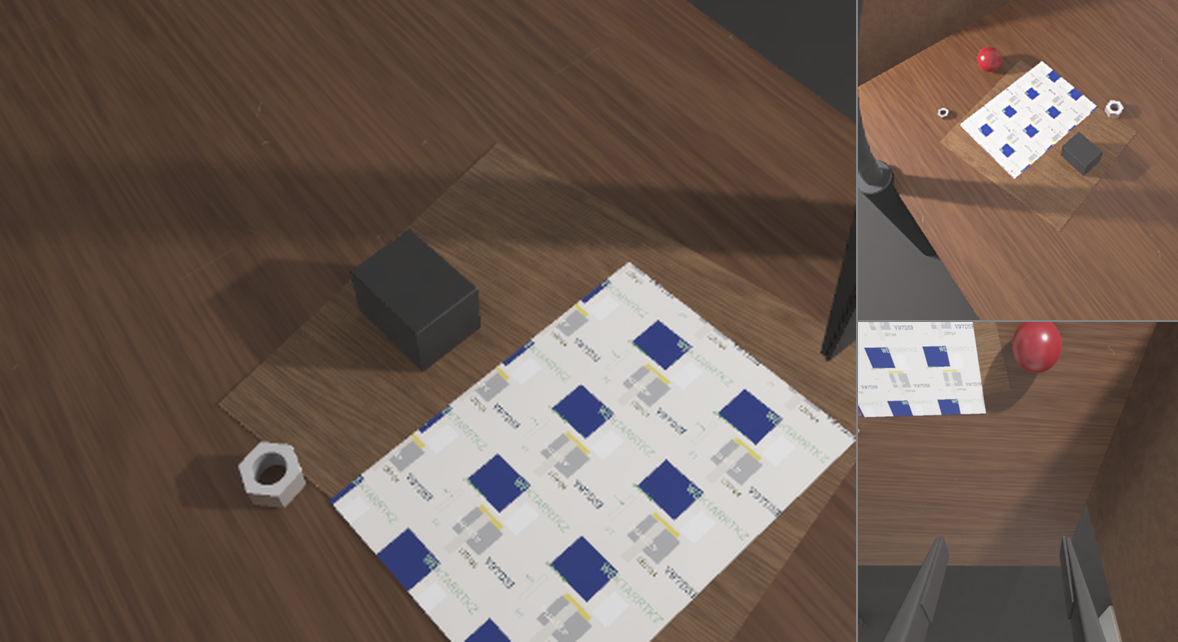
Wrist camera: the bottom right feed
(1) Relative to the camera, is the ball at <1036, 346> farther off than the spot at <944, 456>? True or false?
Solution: false
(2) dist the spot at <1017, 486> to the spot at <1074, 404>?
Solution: roughly 8.9 inches
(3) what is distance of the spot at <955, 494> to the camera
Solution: roughly 23.8 inches
